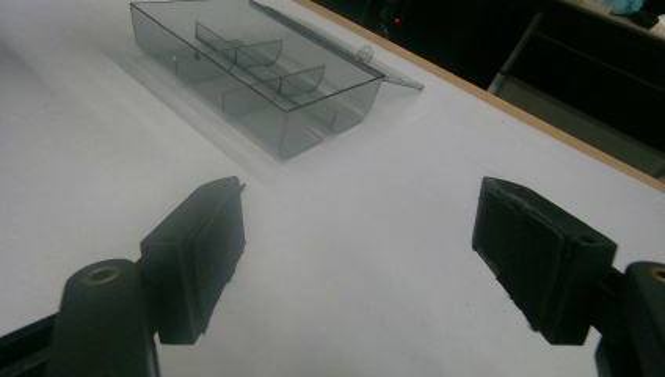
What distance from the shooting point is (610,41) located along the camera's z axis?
4.199ft

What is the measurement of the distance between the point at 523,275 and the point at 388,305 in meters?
0.117

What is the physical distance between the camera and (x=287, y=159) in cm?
25.2

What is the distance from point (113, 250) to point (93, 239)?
12mm

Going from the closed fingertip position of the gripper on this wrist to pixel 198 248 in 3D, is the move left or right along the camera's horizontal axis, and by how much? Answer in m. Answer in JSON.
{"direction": "left", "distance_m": 0.036}

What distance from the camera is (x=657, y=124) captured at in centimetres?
131.4

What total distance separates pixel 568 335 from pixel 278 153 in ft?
0.670

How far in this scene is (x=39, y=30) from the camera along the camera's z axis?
0.294 m

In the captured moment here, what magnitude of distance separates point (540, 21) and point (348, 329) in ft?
5.435

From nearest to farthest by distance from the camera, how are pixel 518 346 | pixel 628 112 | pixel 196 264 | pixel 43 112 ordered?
pixel 196 264 < pixel 518 346 < pixel 43 112 < pixel 628 112

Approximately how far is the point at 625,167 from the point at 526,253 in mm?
488

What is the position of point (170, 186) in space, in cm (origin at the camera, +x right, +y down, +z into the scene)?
(-9.9, -0.1, 20.7)

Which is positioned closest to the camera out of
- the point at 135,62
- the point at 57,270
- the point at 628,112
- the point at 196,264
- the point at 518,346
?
the point at 196,264

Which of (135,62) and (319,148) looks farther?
(135,62)

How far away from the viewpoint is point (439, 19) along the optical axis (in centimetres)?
163.3

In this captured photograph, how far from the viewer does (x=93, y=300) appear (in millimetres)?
56

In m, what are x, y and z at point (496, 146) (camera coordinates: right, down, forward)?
(0.168, -0.042, 0.348)

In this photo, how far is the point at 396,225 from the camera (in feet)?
0.760

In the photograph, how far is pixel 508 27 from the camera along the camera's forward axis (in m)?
1.459

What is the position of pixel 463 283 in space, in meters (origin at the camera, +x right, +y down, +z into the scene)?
(0.081, 0.059, 0.210)

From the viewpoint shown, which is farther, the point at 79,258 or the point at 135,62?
the point at 135,62

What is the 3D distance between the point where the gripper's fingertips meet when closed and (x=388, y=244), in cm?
11.3

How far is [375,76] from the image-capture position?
0.300 m

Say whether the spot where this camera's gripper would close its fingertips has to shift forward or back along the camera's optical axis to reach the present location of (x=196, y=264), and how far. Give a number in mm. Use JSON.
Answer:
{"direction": "back", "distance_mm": 44}

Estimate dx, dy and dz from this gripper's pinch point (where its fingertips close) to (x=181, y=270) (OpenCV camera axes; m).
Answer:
(-0.038, 0.009, -0.047)

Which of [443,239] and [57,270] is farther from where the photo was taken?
[443,239]
